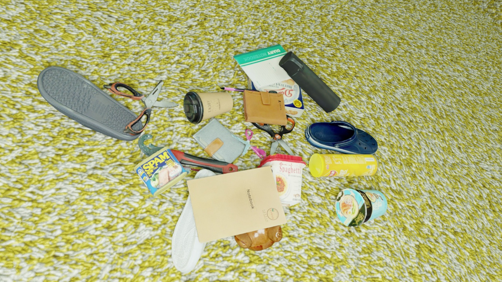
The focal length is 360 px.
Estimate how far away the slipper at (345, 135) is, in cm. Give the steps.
Edges: (305, 130), (378, 146)
Physical size across the line of sight ≈ 24.1 cm
Apparent size = √((378 − 305)² + (146 − 130)²) = 75 px
Distance from the camera = focal length × physical size / apparent size = 360 × 24.1 / 75 = 115.7 cm
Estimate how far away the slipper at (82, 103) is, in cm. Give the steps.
Edges: (38, 75), (139, 135)
Physical size across the line of sight ≈ 29.5 cm
Apparent size = √((139 − 38)² + (135 − 75)²) = 117 px
Distance from the camera = focal length × physical size / apparent size = 360 × 29.5 / 117 = 90.8 cm
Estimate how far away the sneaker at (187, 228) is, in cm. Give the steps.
Edges: (200, 169), (184, 273)
Physical size across the line of sight ≈ 25.0 cm
Apparent size = √((200 − 184)² + (273 − 169)²) = 105 px
Distance from the camera = focal length × physical size / apparent size = 360 × 25.0 / 105 = 85.7 cm
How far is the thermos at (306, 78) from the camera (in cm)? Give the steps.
Edges: (283, 56), (335, 108)
Physical size across the line of sight ≈ 24.4 cm
Apparent size = √((335 − 283)² + (108 − 56)²) = 74 px
Distance from the camera = focal length × physical size / apparent size = 360 × 24.4 / 74 = 118.7 cm
